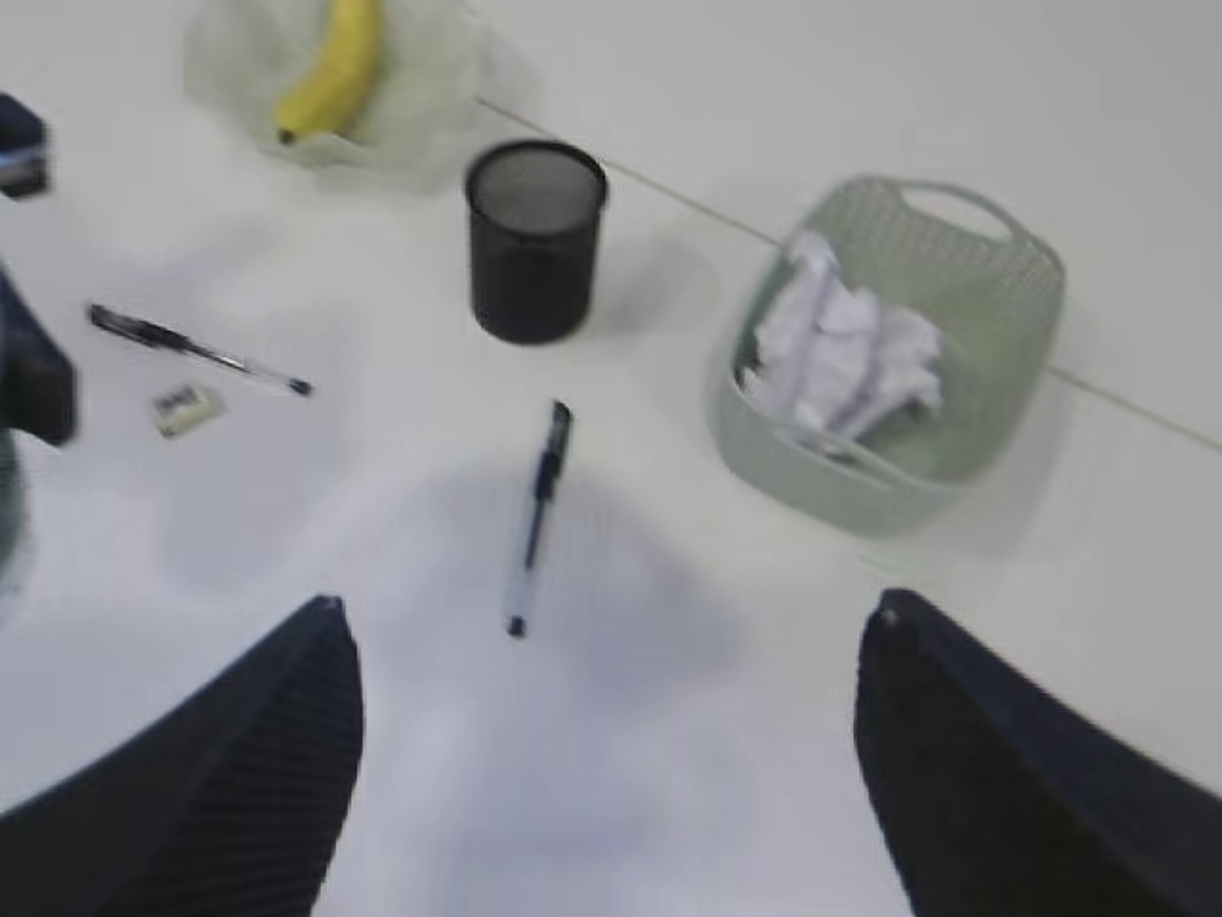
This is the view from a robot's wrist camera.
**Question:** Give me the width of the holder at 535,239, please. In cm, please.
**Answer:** Looks like 7.4 centimeters.

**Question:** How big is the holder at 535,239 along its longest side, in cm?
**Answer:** About 12.3 centimeters, I think.

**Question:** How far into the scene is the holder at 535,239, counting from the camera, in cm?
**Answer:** Roughly 51.3 centimeters.

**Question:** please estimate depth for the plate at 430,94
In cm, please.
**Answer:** The camera is 72.8 centimeters from the plate at 430,94.

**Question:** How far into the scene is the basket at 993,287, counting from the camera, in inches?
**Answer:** About 22.8 inches.

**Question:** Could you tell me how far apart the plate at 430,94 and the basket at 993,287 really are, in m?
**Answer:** Roughly 0.438 meters.

